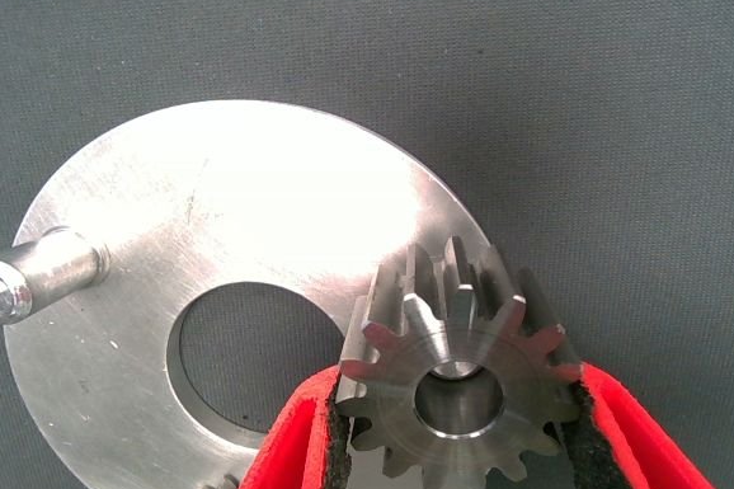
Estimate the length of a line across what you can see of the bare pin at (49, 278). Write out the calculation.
Physical span ~ 1.4 cm
Edge pixels: (31, 241), (60, 299)
Span in pixels = sqrt((60 - 31)**2 + (299 - 241)**2) = 65 px
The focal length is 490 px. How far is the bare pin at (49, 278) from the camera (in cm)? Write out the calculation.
Distance = focal length * physical span / span in pixels = 490 * 1.4 / 65 = 10.6 cm
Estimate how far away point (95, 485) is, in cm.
14.5
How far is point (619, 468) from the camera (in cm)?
6.8
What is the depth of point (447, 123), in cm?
11.7
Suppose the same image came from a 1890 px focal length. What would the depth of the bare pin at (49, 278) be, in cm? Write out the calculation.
Distance = focal length * physical span / span in pixels = 1890 * 1.4 / 65 = 40.7 cm
